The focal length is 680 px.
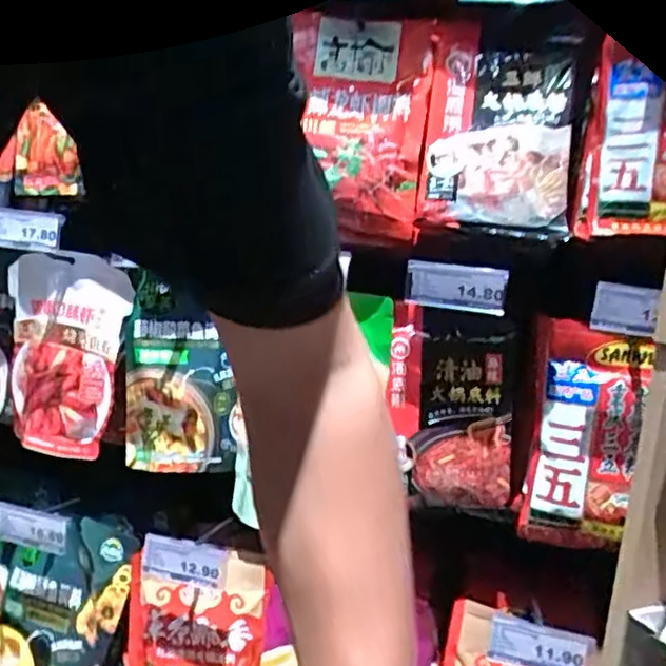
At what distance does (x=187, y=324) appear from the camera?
2.832ft

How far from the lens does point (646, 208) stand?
66.8 centimetres

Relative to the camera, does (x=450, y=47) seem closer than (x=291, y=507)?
No

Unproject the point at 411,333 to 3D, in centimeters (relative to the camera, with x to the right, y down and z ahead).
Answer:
(8.5, 0.1, 74.4)

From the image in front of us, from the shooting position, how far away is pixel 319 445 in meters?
0.33

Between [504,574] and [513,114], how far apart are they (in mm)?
500

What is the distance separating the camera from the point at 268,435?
1.124 ft

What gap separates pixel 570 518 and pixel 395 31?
55.0 cm

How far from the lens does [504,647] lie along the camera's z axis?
69.6cm

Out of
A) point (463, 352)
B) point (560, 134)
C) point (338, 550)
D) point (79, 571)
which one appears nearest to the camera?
point (338, 550)

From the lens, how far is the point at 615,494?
2.279 feet

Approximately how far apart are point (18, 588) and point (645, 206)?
866mm

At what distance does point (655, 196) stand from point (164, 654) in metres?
0.74

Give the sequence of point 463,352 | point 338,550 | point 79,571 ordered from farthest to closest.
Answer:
point 79,571
point 463,352
point 338,550

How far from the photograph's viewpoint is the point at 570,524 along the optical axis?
72.1 centimetres

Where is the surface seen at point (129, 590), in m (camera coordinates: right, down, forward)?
(-0.262, 0.331, 0.876)

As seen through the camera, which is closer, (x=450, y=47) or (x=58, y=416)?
(x=450, y=47)

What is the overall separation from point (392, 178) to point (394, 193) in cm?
1.7

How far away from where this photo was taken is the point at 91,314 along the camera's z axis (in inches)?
33.56

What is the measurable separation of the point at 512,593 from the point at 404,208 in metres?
0.45

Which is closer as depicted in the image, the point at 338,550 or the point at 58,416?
the point at 338,550

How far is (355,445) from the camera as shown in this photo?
32.7cm

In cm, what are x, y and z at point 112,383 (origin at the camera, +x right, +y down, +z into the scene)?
(-27.6, 6.3, 85.4)
